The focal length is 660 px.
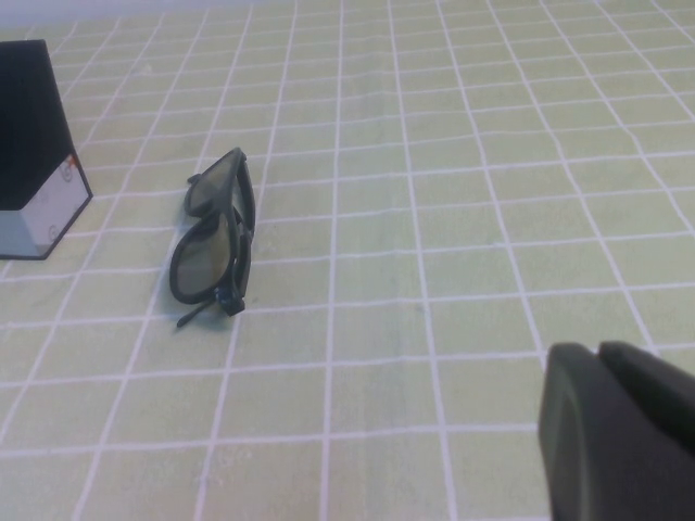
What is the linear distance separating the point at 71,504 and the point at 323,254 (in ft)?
0.550

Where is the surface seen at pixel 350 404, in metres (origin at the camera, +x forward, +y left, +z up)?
(0.276, -0.002, -0.055)

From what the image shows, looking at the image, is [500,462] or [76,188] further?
[76,188]

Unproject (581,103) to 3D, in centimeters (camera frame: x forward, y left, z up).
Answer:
(44.2, -15.7, 11.4)

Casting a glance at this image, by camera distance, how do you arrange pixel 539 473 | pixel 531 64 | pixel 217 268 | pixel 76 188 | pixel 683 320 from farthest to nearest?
pixel 531 64 → pixel 76 188 → pixel 217 268 → pixel 683 320 → pixel 539 473

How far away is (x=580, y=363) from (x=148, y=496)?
20.1 cm

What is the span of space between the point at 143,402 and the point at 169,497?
5.2cm

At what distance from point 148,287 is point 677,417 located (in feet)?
0.989

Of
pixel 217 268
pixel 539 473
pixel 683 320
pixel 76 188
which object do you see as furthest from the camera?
pixel 76 188

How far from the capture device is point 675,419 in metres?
0.092

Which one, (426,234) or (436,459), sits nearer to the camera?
(436,459)

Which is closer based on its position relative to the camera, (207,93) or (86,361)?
(86,361)

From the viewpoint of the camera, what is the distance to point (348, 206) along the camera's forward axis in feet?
1.260

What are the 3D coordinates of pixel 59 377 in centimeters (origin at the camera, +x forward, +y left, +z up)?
(30.9, 13.3, -4.8)

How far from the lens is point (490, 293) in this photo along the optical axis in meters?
0.316

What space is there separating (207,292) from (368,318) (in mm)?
82

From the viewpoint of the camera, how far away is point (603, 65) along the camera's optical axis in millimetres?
479

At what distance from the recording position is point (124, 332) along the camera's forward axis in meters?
0.327

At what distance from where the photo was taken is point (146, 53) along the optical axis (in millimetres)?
598

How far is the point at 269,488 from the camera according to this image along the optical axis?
25.1 cm

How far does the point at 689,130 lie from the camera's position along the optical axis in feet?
1.321

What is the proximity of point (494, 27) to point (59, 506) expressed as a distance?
48.0 cm

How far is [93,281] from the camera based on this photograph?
1.189 feet
